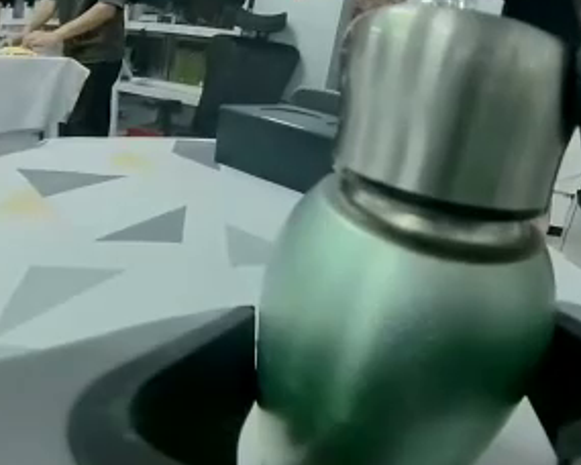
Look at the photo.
> From where this photo was taken, how far away is the spot at pixel (x=135, y=60)?
85.9 inches
> how about the spot at pixel (x=202, y=131), is it farther than 40 inches from the camera
Write 1 for yes and 0 for no.
1
> Which has the larger distance to the camera, the spot at pixel (x=113, y=209) or the spot at pixel (x=117, y=255)?
The spot at pixel (x=113, y=209)
